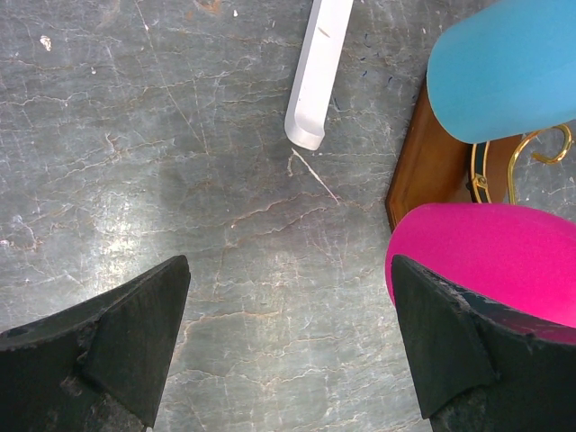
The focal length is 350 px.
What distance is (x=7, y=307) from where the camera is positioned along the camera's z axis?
0.837 feet

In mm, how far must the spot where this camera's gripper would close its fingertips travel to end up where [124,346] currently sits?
72

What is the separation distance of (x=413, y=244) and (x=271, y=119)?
0.561 ft

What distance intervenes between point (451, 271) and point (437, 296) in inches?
3.45

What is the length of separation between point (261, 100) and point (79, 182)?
159mm

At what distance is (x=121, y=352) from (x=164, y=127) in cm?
22.6

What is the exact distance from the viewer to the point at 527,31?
0.168m

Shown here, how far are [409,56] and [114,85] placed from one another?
0.893 feet

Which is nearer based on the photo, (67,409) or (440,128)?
(67,409)

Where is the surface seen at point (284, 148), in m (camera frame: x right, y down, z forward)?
(-0.008, -0.059, 0.313)

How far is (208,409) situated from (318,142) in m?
0.251

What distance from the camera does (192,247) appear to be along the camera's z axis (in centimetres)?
29.3

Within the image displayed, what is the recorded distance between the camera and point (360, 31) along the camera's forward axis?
1.079ft

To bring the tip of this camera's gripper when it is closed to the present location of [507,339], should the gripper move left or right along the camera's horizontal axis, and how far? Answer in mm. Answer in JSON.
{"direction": "right", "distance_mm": 44}

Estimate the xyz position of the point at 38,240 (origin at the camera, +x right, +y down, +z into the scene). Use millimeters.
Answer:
(-190, 19, 258)

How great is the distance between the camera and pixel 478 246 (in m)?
0.171

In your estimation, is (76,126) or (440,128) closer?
(76,126)

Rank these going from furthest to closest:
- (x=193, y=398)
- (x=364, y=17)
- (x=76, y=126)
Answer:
1. (x=364, y=17)
2. (x=193, y=398)
3. (x=76, y=126)

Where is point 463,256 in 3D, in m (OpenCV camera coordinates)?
(0.085, 0.021, 0.174)

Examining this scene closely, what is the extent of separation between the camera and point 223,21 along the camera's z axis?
0.950 ft

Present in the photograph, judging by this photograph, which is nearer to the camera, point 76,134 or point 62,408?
point 62,408

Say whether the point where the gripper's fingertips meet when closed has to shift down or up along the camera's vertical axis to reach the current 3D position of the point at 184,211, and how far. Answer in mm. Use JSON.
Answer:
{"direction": "up", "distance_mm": 23}

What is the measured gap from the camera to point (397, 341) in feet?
1.195

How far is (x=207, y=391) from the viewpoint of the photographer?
0.305m

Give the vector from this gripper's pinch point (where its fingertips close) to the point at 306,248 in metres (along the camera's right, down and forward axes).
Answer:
(0.014, 0.012, 0.177)

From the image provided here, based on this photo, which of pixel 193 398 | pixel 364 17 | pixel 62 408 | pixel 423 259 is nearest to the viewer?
pixel 62 408

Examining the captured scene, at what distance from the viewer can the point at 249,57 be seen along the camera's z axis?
0.298 metres
